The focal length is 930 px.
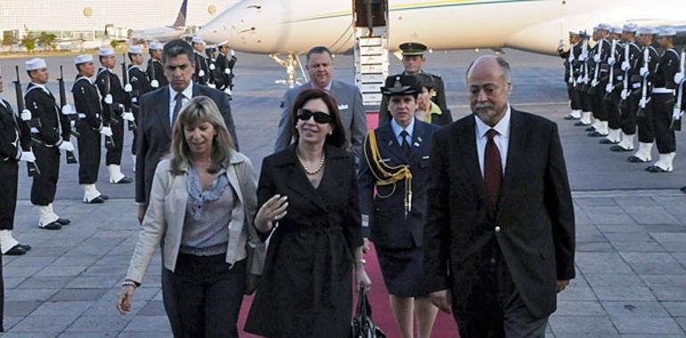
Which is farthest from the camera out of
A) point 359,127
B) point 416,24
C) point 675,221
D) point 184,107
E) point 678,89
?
point 416,24

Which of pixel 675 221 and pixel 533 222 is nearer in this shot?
pixel 533 222

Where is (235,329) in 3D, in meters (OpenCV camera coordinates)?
(-0.53, 0.79, 4.60)

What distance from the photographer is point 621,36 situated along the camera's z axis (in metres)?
15.3

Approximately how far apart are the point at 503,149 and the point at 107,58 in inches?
393

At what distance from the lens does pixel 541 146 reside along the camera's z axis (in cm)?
391

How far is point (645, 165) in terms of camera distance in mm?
12633

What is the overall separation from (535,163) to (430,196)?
18.7 inches

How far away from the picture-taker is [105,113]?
41.8 ft

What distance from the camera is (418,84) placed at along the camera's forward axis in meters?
5.57

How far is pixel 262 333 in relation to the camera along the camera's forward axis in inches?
174

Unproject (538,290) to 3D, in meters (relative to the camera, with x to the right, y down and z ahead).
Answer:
(0.83, 0.52, 3.95)

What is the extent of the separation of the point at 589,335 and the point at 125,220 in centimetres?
589

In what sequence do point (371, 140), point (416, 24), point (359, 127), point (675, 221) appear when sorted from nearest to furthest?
point (371, 140), point (359, 127), point (675, 221), point (416, 24)

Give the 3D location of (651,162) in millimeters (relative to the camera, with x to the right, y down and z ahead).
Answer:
(4277, -93, 12898)

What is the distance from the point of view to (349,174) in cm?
454

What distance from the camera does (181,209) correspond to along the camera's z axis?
4.49 meters

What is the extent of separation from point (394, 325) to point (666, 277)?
245cm

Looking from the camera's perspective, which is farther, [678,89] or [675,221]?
[678,89]

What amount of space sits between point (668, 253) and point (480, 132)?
4826mm

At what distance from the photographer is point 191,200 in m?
4.53

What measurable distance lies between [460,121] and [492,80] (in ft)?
1.00

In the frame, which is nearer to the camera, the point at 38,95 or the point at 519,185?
the point at 519,185
